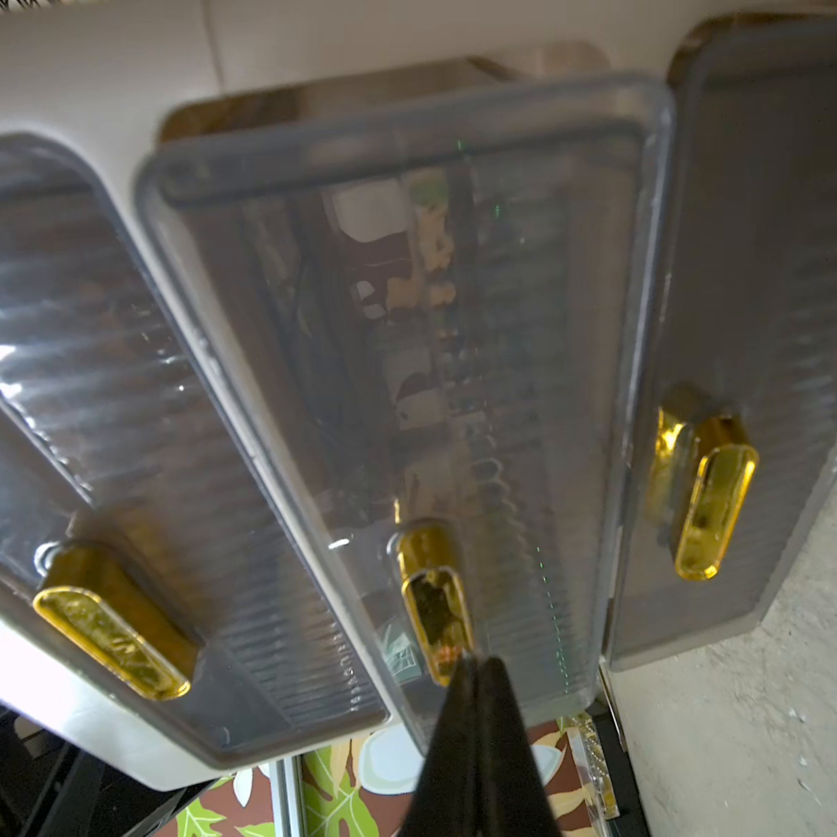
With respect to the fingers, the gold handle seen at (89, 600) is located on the left.
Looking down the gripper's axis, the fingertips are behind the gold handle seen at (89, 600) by 0.5 cm.
